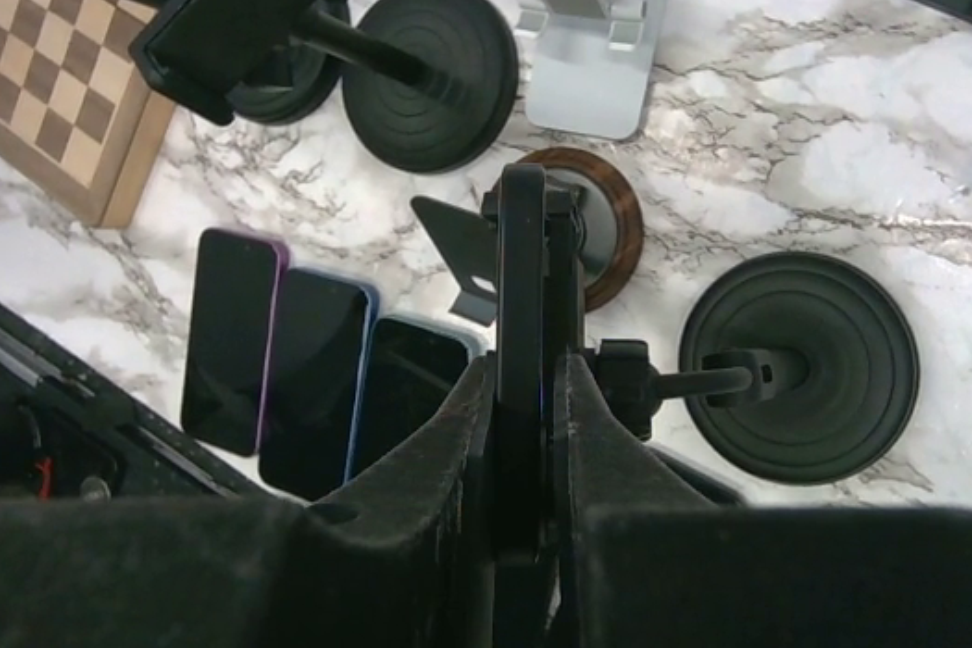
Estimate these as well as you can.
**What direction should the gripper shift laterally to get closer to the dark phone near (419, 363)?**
Left.

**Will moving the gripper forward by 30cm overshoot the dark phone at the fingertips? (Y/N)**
Y.

